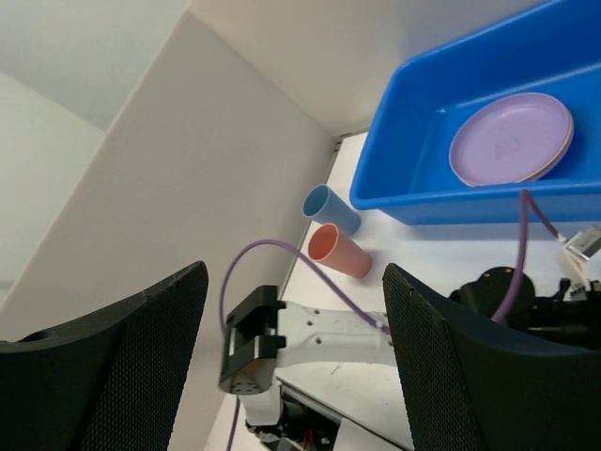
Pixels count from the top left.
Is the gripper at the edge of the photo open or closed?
The gripper is open.
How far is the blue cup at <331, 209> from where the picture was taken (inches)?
32.5
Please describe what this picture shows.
The picture shows a view past two dark gripper fingers towards a white surface with two cups, a blue bin holding a pale purple plate, and parts of a robotic arm with purple cables.
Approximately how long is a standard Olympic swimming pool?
A standard Olympic swimming pool is 50 metres long.
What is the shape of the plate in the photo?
The plate is round.
